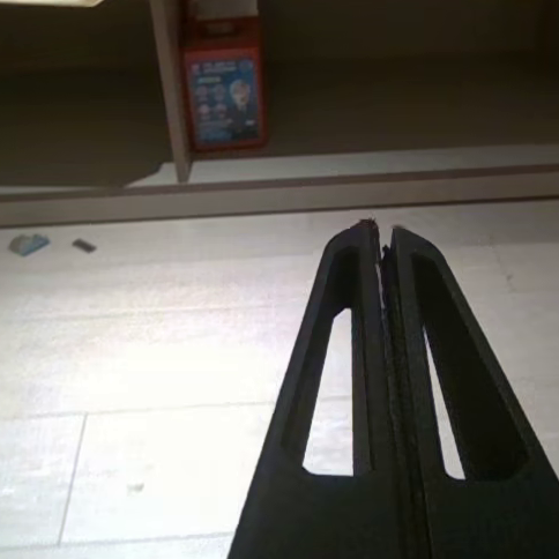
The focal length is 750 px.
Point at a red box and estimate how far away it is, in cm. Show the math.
Location: (223, 42)
Endpoints: (220, 20), (228, 149)
Size in pixels = √((228 - 220)² + (149 - 20)²) = 129 px
Physical size ≈ 22.5 cm
Distance from the camera = focal length × physical size / size in pixels = 750 × 22.5 / 129 = 130.8 cm
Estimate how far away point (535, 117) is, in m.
1.45
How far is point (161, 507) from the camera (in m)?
0.89
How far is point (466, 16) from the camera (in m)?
1.63
